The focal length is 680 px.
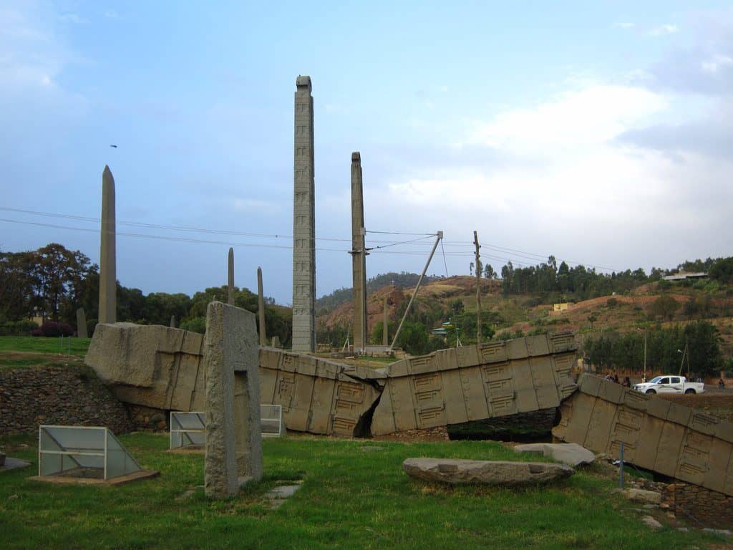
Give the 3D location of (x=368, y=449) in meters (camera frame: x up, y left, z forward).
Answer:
(-3.50, -0.04, 13.66)

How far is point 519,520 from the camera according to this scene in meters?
7.52

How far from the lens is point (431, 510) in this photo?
7973 mm

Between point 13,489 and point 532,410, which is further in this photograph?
point 532,410

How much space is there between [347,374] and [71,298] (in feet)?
96.0

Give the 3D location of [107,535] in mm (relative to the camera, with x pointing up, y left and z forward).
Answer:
(-2600, 2593, 6801)

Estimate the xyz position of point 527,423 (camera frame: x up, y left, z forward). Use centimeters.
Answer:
(-446, -483, 2045)

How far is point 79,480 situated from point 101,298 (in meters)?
15.2

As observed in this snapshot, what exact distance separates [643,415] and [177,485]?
13.0m

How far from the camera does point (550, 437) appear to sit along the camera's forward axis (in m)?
20.8

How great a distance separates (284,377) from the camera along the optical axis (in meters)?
19.1

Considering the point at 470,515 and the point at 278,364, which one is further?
the point at 278,364

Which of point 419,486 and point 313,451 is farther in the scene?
point 313,451

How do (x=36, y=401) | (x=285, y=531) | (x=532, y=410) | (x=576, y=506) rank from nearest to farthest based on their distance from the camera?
(x=285, y=531) → (x=576, y=506) → (x=36, y=401) → (x=532, y=410)

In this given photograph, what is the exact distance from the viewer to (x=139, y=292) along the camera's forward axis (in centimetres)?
5031

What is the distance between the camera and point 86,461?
980 centimetres

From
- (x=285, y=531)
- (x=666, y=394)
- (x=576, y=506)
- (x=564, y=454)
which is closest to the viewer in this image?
(x=285, y=531)

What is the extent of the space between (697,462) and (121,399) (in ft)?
50.1

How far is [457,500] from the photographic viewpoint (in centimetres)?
850

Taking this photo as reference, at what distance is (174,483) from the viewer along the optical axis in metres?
9.43

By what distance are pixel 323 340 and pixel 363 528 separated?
5851 cm

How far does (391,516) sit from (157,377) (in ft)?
40.6

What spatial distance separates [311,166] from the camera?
91.5 feet
